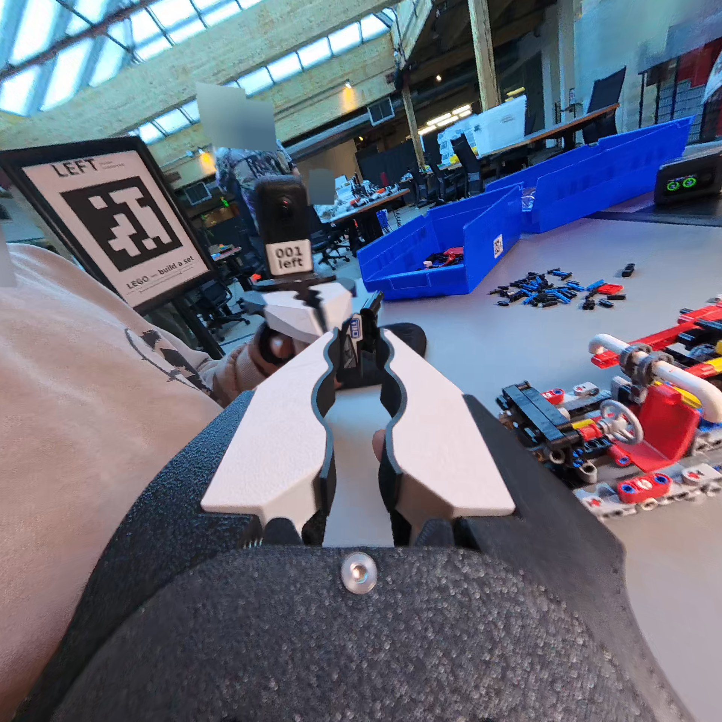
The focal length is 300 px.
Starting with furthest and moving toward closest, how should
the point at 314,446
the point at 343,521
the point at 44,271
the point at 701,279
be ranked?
1. the point at 701,279
2. the point at 44,271
3. the point at 343,521
4. the point at 314,446

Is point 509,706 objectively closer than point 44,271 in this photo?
Yes

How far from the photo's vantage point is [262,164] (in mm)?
1904

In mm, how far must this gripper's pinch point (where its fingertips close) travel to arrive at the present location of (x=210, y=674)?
127

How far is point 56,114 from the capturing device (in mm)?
4155

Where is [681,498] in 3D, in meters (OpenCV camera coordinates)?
(0.164, 0.071, 0.155)

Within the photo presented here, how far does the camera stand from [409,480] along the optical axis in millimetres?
69

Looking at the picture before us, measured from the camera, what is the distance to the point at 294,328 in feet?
0.568

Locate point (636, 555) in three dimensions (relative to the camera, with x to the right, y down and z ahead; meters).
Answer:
(0.133, 0.094, 0.146)

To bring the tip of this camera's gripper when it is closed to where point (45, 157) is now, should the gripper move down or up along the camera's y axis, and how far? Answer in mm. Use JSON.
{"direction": "up", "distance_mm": 339}

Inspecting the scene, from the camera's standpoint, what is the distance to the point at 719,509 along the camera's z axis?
0.149m

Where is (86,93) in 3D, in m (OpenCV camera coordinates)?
(-3.710, -3.608, 4.091)

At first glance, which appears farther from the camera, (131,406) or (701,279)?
(701,279)

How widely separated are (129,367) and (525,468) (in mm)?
299

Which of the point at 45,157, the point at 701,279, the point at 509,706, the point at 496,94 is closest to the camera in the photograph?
the point at 509,706

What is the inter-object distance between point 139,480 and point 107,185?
677 mm

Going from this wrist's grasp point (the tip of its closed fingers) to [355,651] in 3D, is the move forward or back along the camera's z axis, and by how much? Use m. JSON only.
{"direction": "back", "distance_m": 0.111}

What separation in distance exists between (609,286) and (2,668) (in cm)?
53.2

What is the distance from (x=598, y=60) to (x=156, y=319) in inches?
252.75

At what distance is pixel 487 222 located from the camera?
47.3 cm

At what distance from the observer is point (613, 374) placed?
243 mm

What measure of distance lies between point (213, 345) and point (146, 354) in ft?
1.834

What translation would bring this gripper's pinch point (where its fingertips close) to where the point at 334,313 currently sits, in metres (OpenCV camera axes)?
(-0.016, -0.013, 0.023)

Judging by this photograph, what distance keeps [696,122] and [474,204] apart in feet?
16.996

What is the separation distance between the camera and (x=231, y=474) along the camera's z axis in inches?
2.74

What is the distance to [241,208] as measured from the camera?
2.137m
